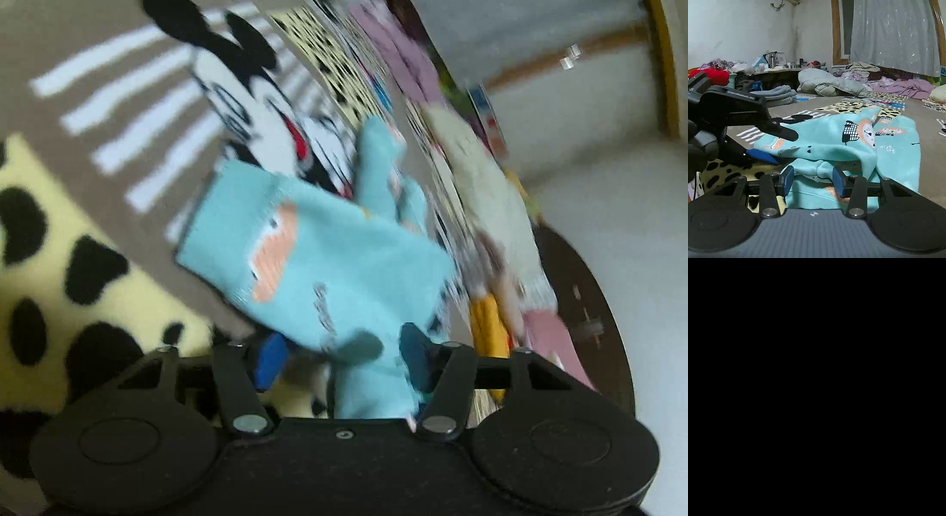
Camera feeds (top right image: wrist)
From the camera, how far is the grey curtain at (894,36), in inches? 50.7 inches
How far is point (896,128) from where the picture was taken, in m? 0.295 meters
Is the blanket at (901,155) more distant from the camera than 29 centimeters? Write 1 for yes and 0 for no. 0
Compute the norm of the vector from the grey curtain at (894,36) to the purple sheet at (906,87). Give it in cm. 72.5 centimeters
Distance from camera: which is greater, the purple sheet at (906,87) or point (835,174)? The purple sheet at (906,87)
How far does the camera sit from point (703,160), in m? 0.126 meters
